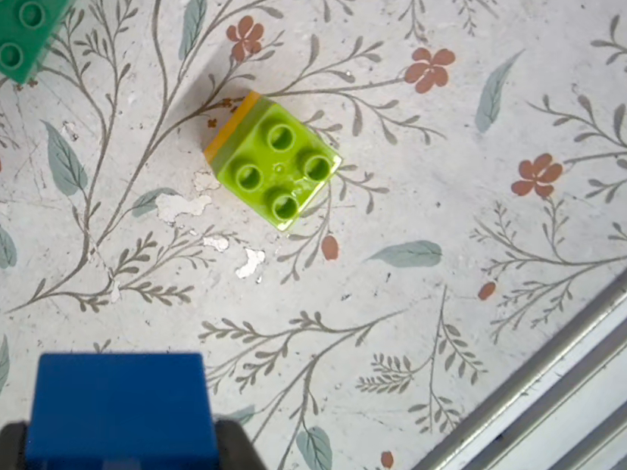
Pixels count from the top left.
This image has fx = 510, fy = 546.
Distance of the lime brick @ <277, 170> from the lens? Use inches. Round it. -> 7 in.
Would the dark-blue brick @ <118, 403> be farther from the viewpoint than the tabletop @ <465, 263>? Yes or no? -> No.
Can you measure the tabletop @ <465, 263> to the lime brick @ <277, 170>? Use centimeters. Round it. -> 10 cm.
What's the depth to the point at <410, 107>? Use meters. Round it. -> 0.22 m.
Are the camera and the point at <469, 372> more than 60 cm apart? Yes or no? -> No.
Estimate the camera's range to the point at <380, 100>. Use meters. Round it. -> 0.22 m.
